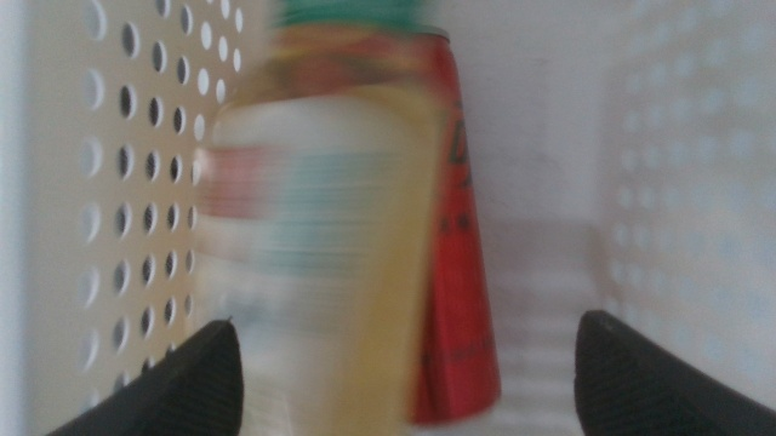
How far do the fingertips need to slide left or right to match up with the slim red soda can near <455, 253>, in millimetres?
20 millimetres to the right, approximately.
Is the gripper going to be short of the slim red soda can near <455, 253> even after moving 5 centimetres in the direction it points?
yes
